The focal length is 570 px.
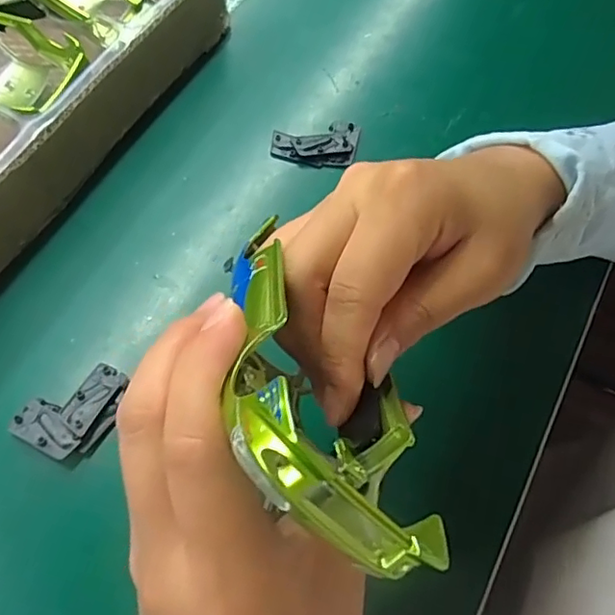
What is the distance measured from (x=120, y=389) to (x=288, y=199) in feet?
0.456

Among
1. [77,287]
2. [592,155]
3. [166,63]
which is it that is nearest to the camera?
[592,155]

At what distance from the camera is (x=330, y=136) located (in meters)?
0.337

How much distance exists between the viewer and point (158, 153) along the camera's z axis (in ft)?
1.045

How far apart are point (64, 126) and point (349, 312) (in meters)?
0.194

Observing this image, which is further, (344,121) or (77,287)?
(344,121)

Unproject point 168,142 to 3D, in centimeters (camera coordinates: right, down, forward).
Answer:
(-8.4, -9.9, 32.3)

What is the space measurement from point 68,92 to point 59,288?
10.1cm

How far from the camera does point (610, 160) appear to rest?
24.4 centimetres

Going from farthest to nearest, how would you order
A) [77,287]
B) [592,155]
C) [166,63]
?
[166,63] → [77,287] → [592,155]

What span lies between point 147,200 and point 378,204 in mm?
181

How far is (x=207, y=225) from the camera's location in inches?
12.19

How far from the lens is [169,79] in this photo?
0.328 metres

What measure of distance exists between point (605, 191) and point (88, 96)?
24.6 centimetres

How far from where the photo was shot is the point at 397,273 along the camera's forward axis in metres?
0.166

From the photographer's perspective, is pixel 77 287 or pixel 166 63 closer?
pixel 77 287

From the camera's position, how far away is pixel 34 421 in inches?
10.06

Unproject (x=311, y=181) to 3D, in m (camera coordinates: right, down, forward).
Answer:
(0.000, -0.076, 0.328)

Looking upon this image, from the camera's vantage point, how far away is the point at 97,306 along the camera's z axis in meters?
0.290

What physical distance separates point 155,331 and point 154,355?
145mm

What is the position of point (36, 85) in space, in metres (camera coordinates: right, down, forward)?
(-0.165, -0.135, 0.317)

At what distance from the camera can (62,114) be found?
268mm
